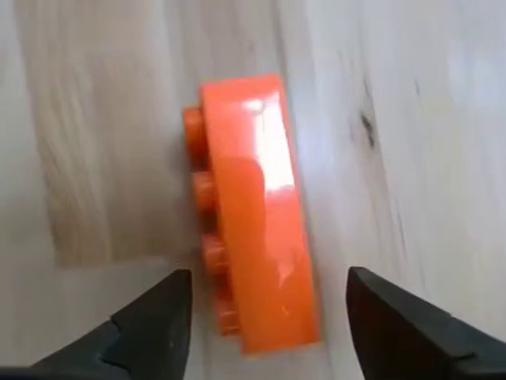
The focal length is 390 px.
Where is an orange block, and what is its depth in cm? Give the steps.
Location: (255, 213)
Endpoints: (229, 81), (270, 348)
Size in the image = √((270 - 229)² + (348 - 81)²) = 270 px
Actual size ≈ 6.4 cm
Depth = focal length · actual size / size in the image = 390 · 6.4 / 270 = 9.2 cm
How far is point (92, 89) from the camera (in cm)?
12.0
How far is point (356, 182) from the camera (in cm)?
12.6
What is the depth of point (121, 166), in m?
0.12
